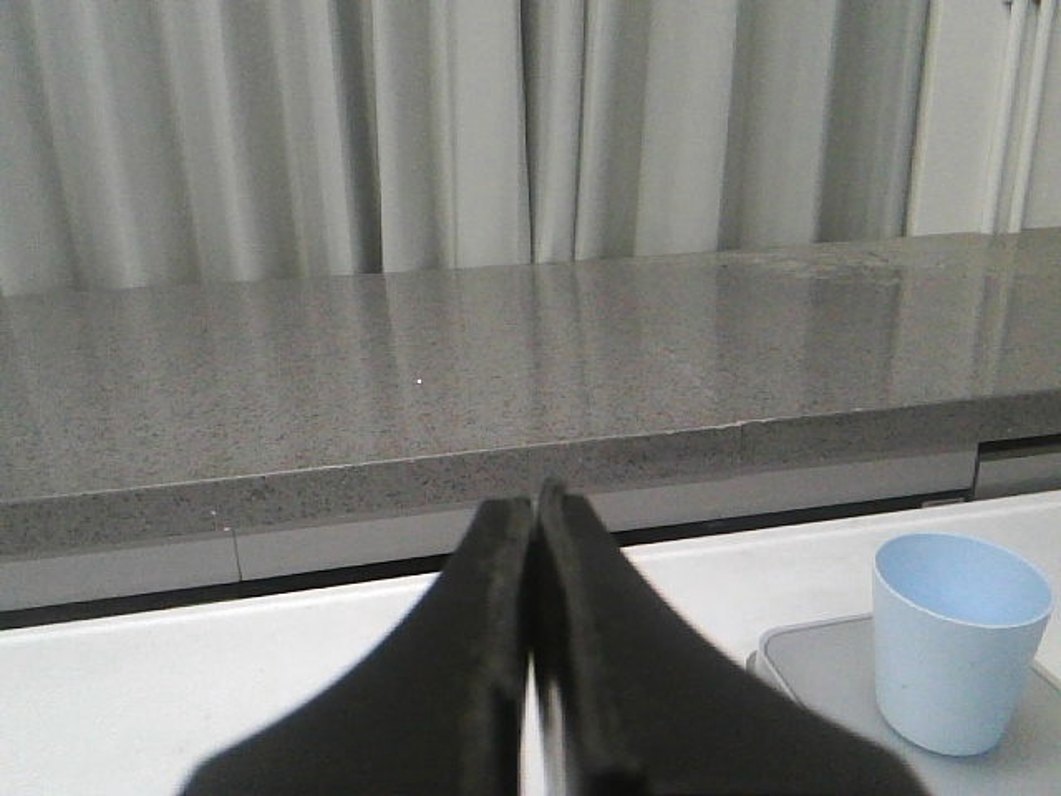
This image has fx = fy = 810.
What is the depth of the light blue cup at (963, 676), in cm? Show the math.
True span ≈ 9.9 cm
Opposite edges: (963, 536), (963, 755)
Span in the image = 755 - 536 = 219 px
Depth = focal length * true span / span in the image = 810 * 9.9 / 219 = 36.6 cm
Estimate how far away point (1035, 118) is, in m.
1.231
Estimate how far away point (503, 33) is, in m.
1.071
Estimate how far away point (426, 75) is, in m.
1.103
